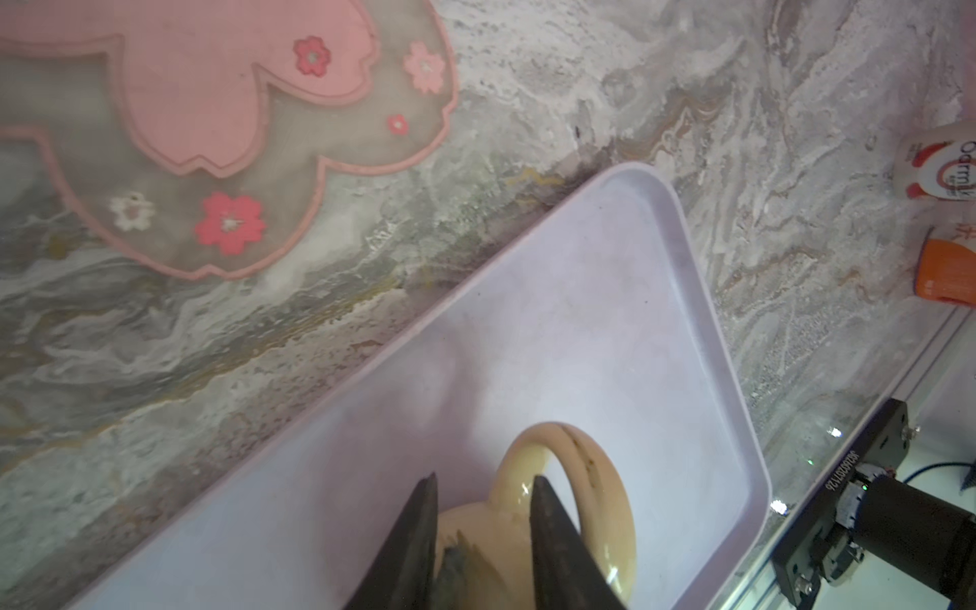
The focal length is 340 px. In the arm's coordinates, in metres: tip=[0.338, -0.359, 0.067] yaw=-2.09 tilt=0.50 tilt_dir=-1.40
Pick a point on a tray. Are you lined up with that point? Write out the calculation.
Tray: at (577, 333)
Going straight down, the gripper lands at: (432, 413)
Error right in the image ≈ 0.072 m
Error up in the image ≈ 0.024 m
Image right, in the arm's axes = (cos(yaw), sin(yaw)) = (cos(-2.09), sin(-2.09)) = (-0.496, -0.868)
Image up, in the arm's axes = (-sin(yaw), cos(yaw)) = (0.868, -0.496)
Move = error right * image right + error up * image up = 0.072 * (-0.496, -0.868) + 0.024 * (0.868, -0.496) = (-0.015, -0.074) m
Goal = tip + move = (0.338, -0.359) + (-0.015, -0.074) = (0.323, -0.433) m
Distance to move = sqrt((-0.015)^2 + (-0.074)^2) = 0.076 m
Lined up (within 0.02 m)? 0.076 >= 0.02, so no
